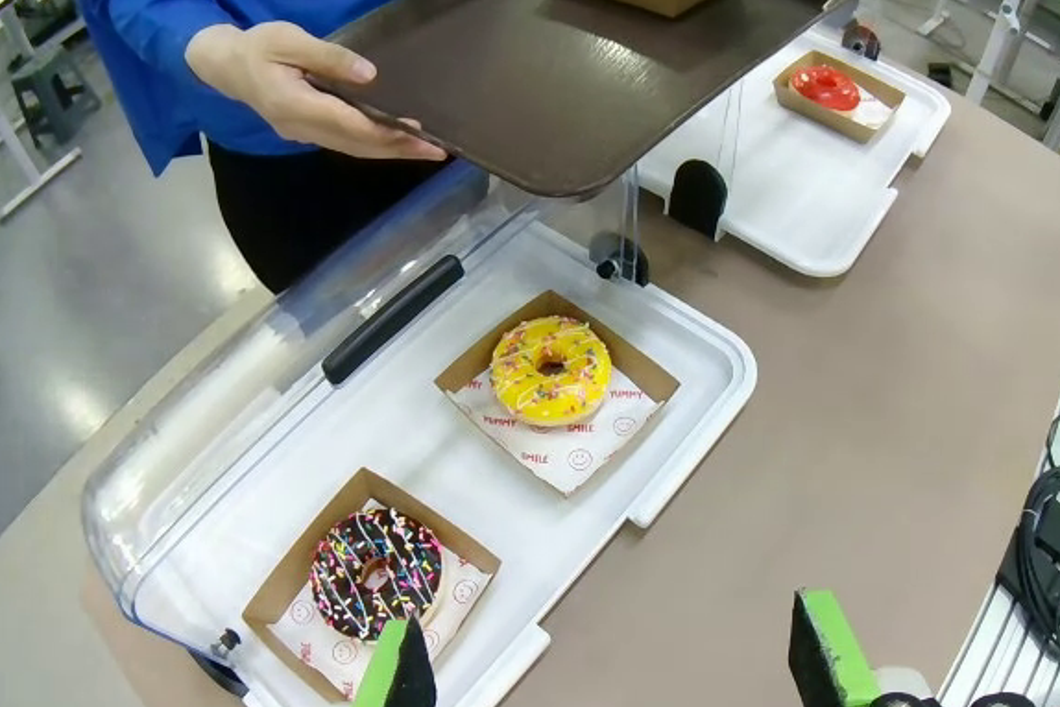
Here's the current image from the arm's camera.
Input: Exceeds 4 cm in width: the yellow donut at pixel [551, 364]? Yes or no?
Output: yes
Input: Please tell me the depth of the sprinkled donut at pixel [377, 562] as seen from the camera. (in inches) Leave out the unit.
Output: 16.6
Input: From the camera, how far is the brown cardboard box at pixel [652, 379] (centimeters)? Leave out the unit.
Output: 51.7
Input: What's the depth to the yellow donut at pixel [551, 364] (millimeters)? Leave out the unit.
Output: 518
